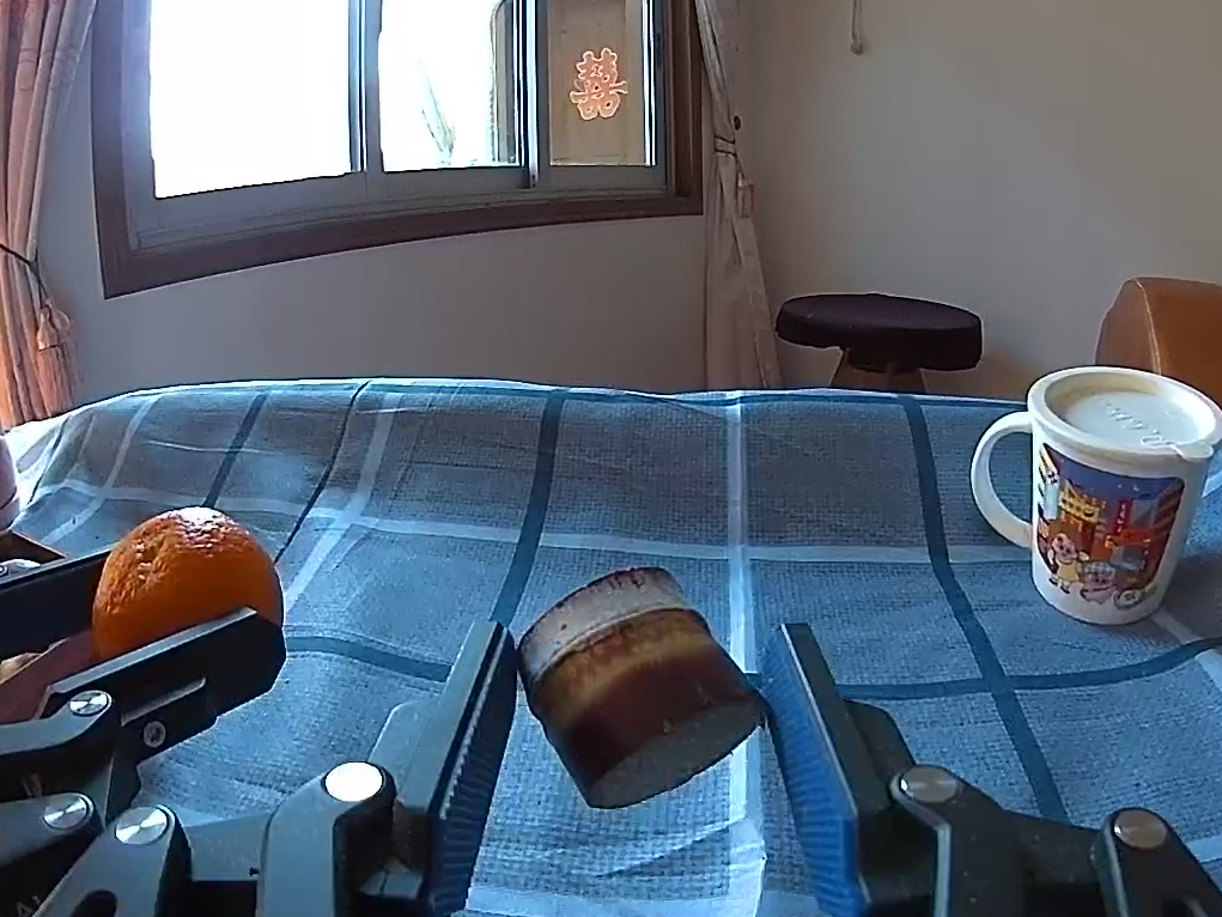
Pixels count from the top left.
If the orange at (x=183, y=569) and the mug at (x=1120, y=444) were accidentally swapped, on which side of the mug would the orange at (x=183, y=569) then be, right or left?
right
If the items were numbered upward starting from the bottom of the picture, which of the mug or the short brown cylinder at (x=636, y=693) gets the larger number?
the mug
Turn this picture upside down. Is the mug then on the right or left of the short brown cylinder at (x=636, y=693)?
left
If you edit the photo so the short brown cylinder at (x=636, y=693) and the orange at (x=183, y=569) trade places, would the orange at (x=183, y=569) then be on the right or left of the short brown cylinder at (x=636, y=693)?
right
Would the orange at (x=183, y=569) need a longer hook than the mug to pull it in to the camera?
no
